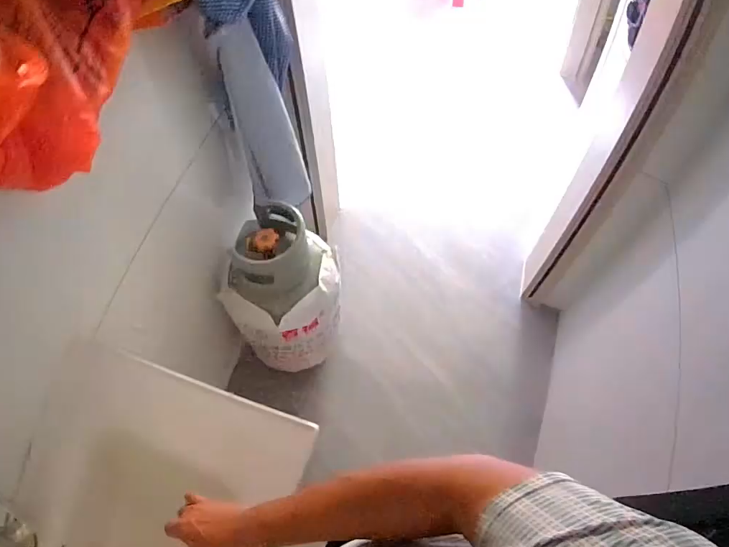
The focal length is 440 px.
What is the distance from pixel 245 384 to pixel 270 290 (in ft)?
1.93

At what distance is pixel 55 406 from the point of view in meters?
0.60

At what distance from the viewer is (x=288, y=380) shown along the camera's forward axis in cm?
155.7

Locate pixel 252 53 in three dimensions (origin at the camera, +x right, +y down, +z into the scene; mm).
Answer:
(-213, -468, 822)

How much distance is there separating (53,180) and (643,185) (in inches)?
46.87

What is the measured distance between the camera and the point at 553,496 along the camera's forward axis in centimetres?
27.2

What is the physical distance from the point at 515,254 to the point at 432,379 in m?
0.72

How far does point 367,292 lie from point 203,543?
54.90 inches

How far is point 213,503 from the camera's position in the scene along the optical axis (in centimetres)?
43.0

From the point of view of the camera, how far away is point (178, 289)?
0.93m

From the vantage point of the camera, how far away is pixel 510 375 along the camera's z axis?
155.3 cm

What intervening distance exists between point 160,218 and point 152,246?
0.206 feet

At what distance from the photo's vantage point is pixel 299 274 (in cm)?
105.9

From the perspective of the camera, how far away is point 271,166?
1079mm

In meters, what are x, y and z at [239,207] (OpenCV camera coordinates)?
(-0.327, -0.181, 1.138)

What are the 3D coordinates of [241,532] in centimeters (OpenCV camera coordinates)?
(-12.6, 27.5, 39.9)

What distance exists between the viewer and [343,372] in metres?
1.63
